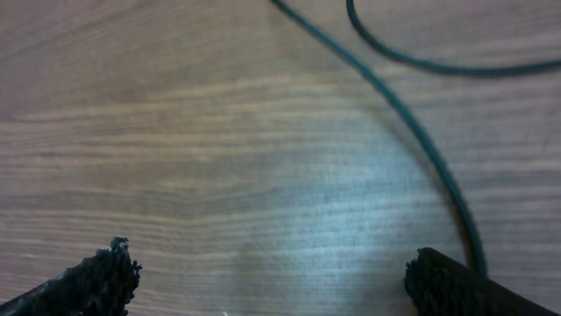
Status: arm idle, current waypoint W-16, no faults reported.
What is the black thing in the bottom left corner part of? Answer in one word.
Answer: Gripper
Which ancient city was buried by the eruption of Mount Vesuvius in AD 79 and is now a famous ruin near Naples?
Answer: The city was Pompeii.
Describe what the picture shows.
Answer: A dark green cord lies on a brown wood-grain surface, with two black, rough-edged gripper fingers at the bottom corners.
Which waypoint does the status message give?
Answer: Waypoint W-16
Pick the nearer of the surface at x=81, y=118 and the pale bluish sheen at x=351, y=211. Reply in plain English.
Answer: I'd say the pale bluish sheen at x=351, y=211.
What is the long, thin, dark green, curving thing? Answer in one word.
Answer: Cord
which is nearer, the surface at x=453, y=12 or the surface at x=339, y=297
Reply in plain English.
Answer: It's the surface at x=339, y=297.
